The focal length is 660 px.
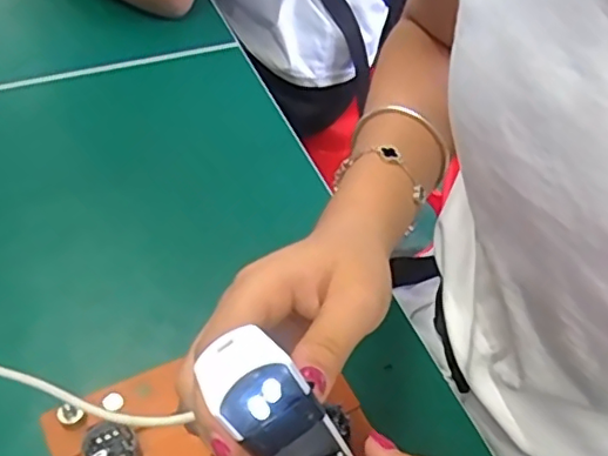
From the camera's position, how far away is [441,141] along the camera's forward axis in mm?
381

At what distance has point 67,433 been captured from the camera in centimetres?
33.1

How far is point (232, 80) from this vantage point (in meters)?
0.561

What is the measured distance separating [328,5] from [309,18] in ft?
0.091

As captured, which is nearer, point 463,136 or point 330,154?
point 463,136

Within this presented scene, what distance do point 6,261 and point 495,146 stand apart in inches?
12.86

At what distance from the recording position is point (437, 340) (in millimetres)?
390

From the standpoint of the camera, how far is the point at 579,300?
235 millimetres

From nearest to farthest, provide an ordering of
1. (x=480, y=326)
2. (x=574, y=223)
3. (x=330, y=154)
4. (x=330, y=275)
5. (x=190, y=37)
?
(x=574, y=223) → (x=330, y=275) → (x=480, y=326) → (x=190, y=37) → (x=330, y=154)

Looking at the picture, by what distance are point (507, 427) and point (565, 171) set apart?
159mm

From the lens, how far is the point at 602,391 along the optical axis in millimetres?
251

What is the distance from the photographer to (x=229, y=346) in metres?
0.199

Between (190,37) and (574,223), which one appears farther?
(190,37)

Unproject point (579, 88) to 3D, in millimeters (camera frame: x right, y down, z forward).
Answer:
(91, -46, 215)

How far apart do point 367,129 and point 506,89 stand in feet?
0.504

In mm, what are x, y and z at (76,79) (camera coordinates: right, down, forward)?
(-174, -113, 540)

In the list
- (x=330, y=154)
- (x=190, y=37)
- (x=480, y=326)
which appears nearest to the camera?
(x=480, y=326)

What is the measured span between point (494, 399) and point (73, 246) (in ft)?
0.967

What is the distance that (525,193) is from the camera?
0.794 feet

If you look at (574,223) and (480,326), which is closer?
(574,223)

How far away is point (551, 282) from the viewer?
24.8cm

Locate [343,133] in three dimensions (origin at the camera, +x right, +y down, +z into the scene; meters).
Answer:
(0.053, -0.120, 0.857)

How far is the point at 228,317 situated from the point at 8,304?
0.732 ft
